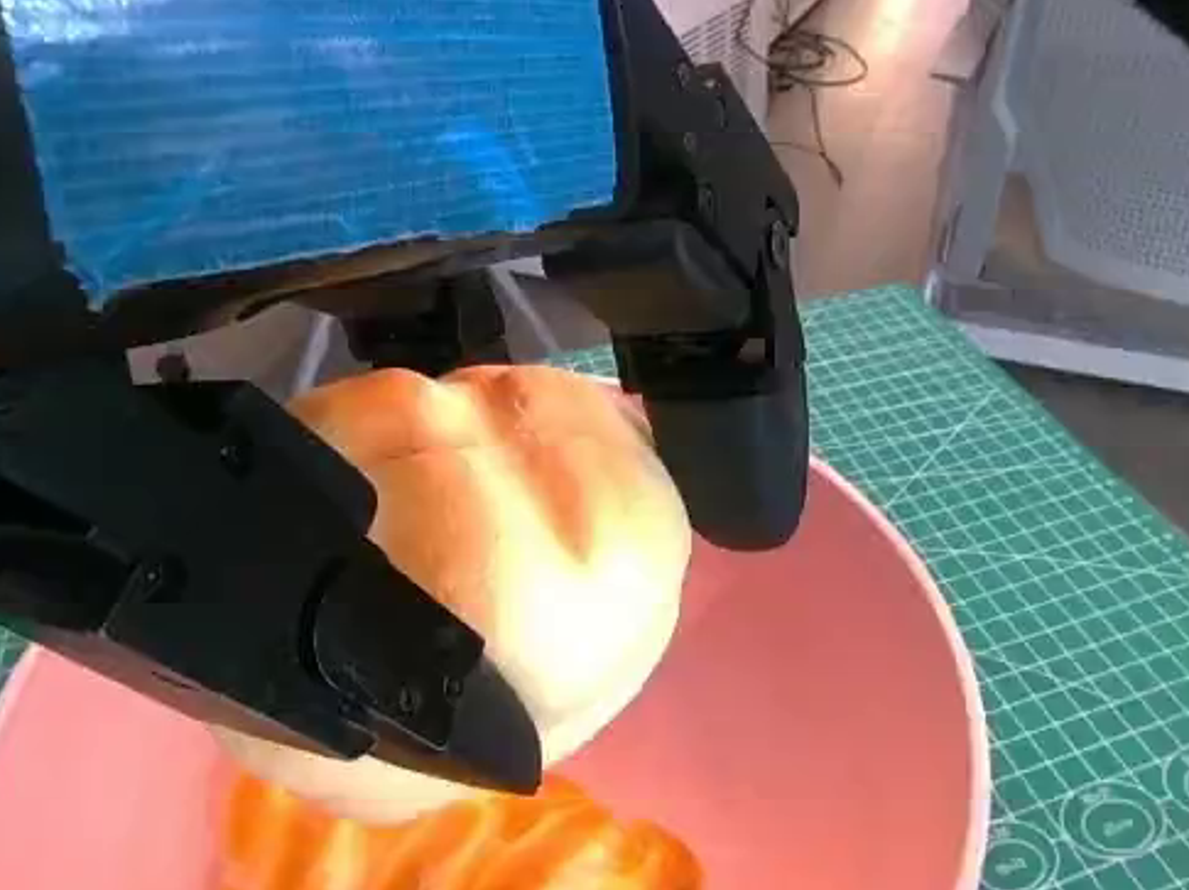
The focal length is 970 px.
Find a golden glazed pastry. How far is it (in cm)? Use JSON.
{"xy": [467, 886], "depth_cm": 19.5}
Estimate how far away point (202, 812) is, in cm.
21.6
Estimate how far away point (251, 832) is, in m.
0.20
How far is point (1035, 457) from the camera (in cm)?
37.2
